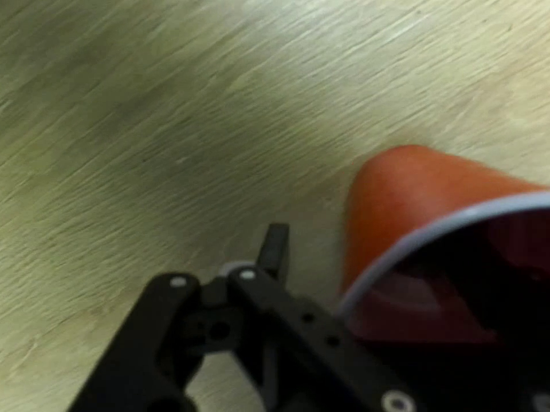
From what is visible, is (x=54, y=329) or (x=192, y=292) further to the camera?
(x=54, y=329)

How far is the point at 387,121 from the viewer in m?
0.216

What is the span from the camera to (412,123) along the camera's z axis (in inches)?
8.54

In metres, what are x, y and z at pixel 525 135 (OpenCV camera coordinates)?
(0.132, -0.037, 0.220)

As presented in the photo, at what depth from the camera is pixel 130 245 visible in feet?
0.771

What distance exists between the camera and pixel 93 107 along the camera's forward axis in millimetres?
210

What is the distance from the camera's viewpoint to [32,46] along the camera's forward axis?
19.9 centimetres

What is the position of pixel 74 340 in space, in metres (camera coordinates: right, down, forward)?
(-0.120, 0.081, 0.255)

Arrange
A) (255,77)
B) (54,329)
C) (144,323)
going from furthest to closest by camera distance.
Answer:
(54,329), (255,77), (144,323)

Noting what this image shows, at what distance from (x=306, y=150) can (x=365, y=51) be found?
5.6 cm

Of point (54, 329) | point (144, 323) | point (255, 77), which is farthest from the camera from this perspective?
point (54, 329)

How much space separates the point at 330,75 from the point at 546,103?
4.46 inches

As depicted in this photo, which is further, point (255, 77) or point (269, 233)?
point (255, 77)

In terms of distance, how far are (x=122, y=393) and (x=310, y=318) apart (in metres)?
0.041

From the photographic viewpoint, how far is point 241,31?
7.88 inches

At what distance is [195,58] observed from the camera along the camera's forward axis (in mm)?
203

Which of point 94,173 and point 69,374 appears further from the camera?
point 69,374

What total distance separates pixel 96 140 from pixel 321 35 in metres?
0.124

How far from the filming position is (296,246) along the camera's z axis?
23.9 centimetres

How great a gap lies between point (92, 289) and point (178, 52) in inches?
5.54

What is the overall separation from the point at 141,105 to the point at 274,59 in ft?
0.228

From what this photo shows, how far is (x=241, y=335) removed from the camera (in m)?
0.119

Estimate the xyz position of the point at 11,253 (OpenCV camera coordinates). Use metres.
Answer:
(-0.145, 0.026, 0.234)
